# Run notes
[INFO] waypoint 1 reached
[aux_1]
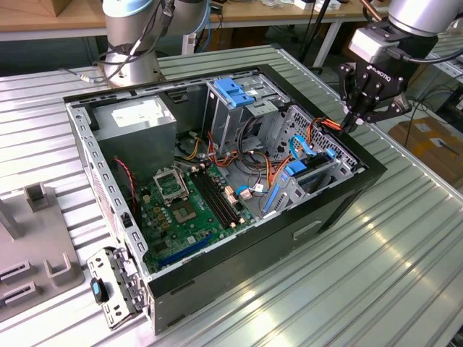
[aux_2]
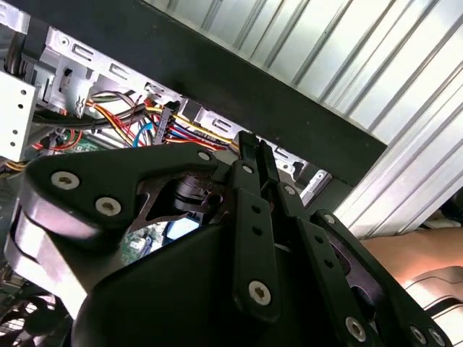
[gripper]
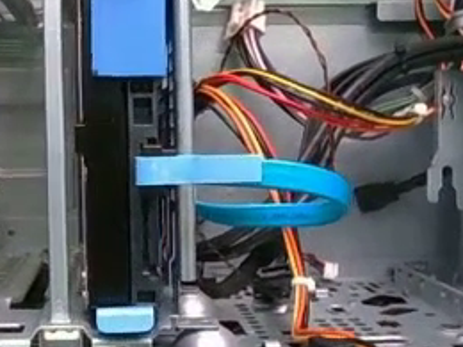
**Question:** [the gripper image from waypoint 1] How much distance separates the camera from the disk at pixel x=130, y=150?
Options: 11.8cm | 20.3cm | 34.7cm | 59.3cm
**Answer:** 20.3cm

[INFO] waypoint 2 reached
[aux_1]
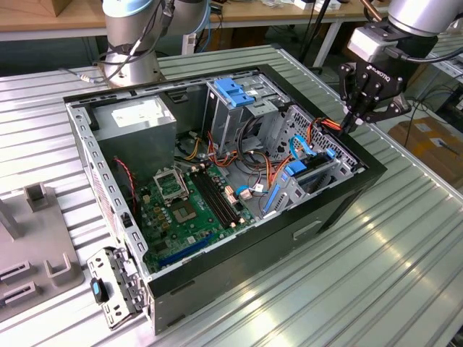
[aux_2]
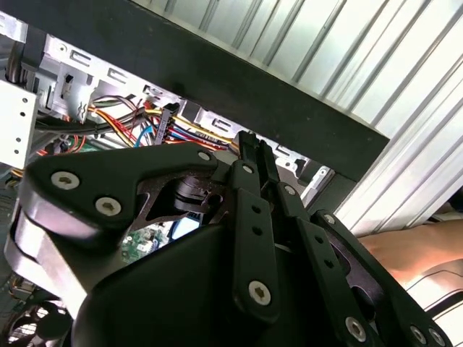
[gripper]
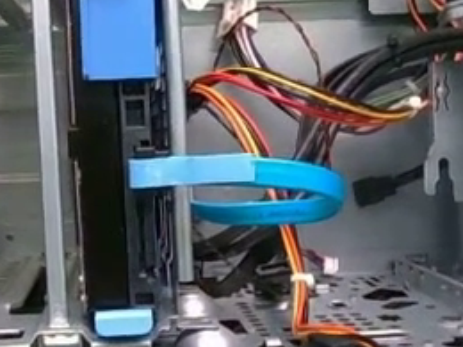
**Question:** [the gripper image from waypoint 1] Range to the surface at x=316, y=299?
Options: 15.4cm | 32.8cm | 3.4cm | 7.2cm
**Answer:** 32.8cm

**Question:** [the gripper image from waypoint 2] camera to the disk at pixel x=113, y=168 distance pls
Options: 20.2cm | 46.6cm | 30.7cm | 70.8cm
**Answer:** 20.2cm

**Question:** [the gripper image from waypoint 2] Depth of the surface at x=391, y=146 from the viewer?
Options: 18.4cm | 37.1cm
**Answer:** 37.1cm

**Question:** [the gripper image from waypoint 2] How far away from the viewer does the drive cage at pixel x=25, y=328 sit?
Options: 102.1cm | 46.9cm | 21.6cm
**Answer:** 21.6cm

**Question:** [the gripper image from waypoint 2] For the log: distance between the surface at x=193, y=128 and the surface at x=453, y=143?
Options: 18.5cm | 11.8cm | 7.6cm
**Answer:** 11.8cm

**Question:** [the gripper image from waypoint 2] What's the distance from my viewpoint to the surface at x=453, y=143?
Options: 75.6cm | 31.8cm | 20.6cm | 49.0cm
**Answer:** 31.8cm

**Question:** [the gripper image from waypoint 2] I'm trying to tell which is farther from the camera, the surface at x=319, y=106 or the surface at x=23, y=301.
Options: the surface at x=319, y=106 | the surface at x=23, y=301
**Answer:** the surface at x=319, y=106

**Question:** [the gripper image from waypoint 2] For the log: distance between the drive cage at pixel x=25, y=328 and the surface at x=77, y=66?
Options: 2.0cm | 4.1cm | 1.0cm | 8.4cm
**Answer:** 8.4cm

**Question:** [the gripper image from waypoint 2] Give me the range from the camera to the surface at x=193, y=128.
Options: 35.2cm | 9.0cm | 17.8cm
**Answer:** 35.2cm

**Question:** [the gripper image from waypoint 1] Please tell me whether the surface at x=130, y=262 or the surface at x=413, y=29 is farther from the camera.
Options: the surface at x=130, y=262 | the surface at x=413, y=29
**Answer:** the surface at x=413, y=29

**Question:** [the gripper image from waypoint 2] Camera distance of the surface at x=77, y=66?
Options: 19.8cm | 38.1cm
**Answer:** 19.8cm

